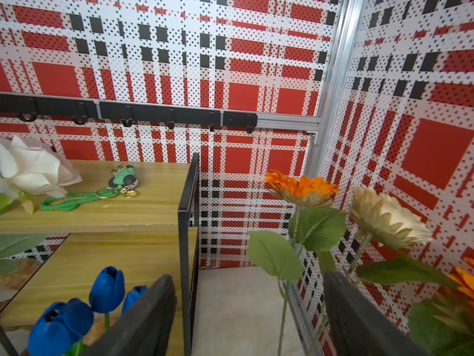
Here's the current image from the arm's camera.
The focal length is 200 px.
Viewed from the camera, which direction does the green keychain move if it trades places with the leaf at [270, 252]: left or right?
right

If a robot sorting these two by position mixed up its rule and ordered them right-to-left instead of left-to-right, which comes first, the green keychain or the leaf?
the leaf

